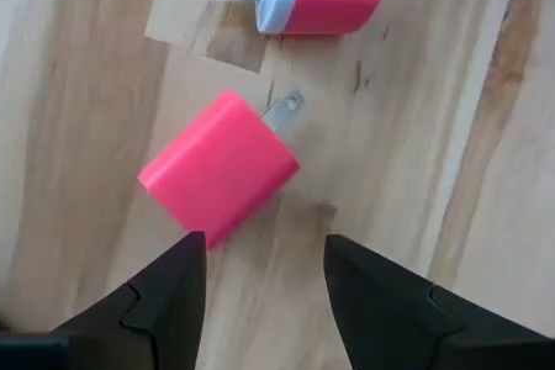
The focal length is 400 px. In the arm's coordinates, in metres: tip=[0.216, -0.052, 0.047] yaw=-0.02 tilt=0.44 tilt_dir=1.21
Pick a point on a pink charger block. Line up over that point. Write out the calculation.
Pink charger block: at (220, 167)
Where the gripper would land: (234, 243)
Offset right in the image: about -0.011 m
Offset up in the image: about 0.026 m
Image right, in the arm's axes = (cos(yaw), sin(yaw)) = (cos(-0.02), sin(-0.02)) = (1.000, -0.020)
Image up, in the arm's axes = (-sin(yaw), cos(yaw)) = (0.020, 1.000)
Move = offset right * image right + offset up * image up = -0.011 * (1.000, -0.020) + 0.026 * (0.020, 1.000) = (-0.010, 0.026) m
Goal = tip + move = (0.216, -0.052) + (-0.010, 0.026) = (0.206, -0.026) m
Distance to move = sqrt((-0.010)^2 + 0.026^2) = 0.028 m
Lined up to begin with (within 0.02 m)? 0.028 >= 0.02, so no
